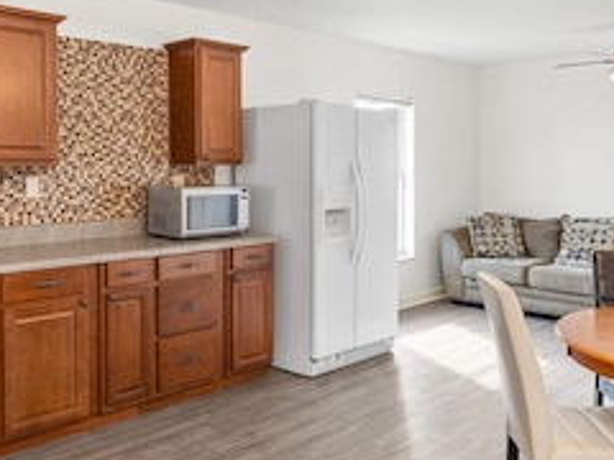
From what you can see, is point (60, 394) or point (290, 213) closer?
point (60, 394)

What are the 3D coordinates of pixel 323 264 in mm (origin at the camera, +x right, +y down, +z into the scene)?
(96, 209, 4473)

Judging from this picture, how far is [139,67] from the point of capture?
4306 mm

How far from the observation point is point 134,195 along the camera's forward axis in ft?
14.2

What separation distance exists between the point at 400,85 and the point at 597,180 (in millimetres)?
2126

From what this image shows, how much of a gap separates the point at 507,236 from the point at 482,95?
1679mm

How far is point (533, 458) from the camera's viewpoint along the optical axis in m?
2.31

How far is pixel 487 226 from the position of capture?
272 inches

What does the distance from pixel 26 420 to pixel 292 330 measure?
1.80 meters

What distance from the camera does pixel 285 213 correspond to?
14.9 feet

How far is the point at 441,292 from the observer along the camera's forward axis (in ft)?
23.4

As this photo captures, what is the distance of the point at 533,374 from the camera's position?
227 cm

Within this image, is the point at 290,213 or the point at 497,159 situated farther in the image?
the point at 497,159

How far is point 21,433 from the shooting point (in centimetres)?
328

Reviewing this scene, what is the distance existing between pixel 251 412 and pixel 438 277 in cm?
371

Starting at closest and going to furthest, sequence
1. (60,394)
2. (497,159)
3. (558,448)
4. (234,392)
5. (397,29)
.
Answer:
1. (558,448)
2. (60,394)
3. (234,392)
4. (397,29)
5. (497,159)

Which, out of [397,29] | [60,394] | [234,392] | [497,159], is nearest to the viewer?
[60,394]

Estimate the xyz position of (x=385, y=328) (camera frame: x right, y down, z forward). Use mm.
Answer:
(549, 691, 5015)

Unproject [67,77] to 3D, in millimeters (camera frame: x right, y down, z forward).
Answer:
(-1428, -914, 3914)

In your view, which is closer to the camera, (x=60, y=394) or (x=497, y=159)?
(x=60, y=394)

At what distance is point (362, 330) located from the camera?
4.81 meters

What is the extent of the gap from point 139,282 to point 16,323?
27.9 inches

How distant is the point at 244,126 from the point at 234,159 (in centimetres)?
29
